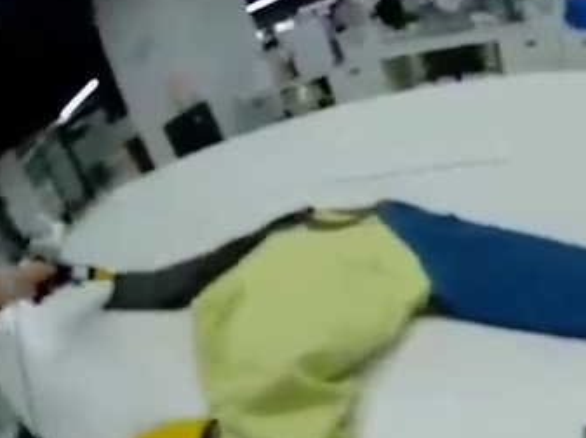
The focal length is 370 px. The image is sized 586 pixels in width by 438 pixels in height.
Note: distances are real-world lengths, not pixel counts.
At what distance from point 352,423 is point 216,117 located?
301.9cm

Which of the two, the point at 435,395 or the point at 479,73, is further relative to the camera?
the point at 479,73

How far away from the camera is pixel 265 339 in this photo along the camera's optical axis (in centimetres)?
33.9

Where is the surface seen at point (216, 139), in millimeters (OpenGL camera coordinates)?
(-636, 632, -2864)

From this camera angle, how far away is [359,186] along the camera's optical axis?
23.07 inches

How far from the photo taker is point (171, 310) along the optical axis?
1.673 feet

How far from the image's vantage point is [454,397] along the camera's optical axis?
222mm

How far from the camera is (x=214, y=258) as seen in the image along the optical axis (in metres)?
0.581

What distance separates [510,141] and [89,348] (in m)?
0.794

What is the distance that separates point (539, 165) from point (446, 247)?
0.226 metres

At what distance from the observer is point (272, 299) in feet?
1.326

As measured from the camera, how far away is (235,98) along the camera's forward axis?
10.296ft

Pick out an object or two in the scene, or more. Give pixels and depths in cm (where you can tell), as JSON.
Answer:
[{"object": "garment", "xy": [317, 329]}, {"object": "white pillar", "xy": [178, 33], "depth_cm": 270.0}]

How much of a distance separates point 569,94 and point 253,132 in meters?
1.057

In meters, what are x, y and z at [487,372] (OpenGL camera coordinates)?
(0.140, -0.115, -0.224)

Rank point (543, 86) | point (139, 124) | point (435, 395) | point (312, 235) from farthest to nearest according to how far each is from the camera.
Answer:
1. point (139, 124)
2. point (543, 86)
3. point (312, 235)
4. point (435, 395)

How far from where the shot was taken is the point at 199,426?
0.096m

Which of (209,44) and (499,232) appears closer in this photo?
(499,232)
